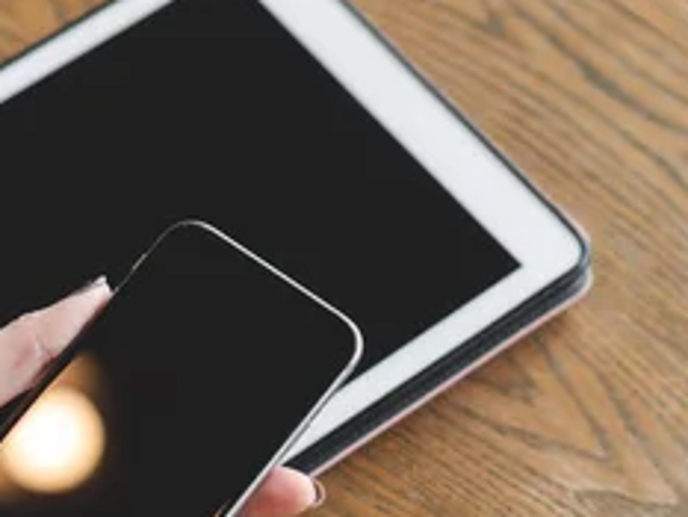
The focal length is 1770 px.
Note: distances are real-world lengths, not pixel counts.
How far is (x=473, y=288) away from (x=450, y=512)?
9cm

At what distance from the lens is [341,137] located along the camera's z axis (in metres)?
0.77

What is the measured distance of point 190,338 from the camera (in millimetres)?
690

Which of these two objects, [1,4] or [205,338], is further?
[1,4]

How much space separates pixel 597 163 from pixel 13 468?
308mm

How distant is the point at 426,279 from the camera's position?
0.75 m

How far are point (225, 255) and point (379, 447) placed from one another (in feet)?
0.38

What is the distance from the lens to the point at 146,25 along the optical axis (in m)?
0.79

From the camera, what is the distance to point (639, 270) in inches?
31.5

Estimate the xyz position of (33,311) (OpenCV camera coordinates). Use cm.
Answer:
(-13, 2, 72)

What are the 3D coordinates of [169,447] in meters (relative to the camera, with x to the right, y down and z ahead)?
(-0.07, 0.07, 0.68)

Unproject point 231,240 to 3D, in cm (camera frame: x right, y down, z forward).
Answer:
(-5, -1, 71)

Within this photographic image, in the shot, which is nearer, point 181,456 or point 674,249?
point 181,456

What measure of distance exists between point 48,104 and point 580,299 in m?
0.25

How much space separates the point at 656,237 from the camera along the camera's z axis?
806 millimetres

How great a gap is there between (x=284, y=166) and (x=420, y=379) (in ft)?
0.36

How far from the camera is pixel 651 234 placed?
81 cm

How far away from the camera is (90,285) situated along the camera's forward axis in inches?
27.7

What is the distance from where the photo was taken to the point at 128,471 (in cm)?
68

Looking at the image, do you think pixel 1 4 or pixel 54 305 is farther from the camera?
pixel 1 4

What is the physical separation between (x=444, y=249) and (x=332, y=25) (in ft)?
0.39
